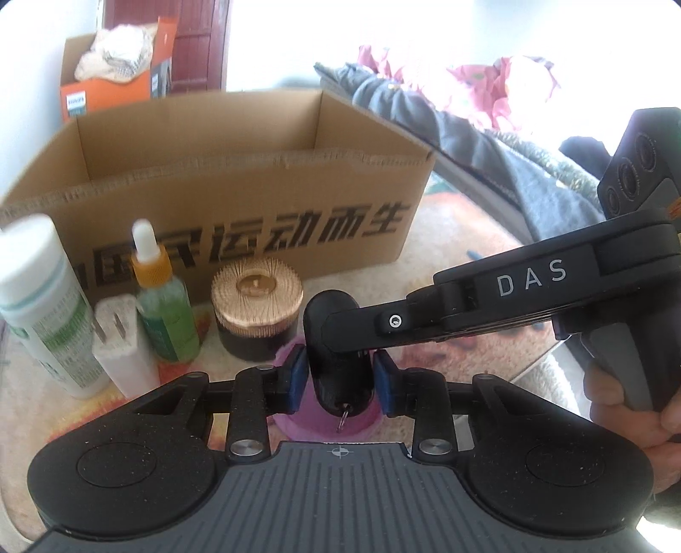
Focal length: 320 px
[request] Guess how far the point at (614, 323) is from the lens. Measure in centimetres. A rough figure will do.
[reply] approximately 8 centimeters
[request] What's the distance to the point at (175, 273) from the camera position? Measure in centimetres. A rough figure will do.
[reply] approximately 18 centimeters
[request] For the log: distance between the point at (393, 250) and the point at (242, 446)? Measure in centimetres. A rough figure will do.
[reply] approximately 23 centimeters
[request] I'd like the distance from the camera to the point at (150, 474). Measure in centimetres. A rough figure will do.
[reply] approximately 5 centimeters
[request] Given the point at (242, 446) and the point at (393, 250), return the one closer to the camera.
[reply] the point at (242, 446)
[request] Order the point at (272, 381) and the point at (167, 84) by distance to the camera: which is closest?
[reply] the point at (272, 381)
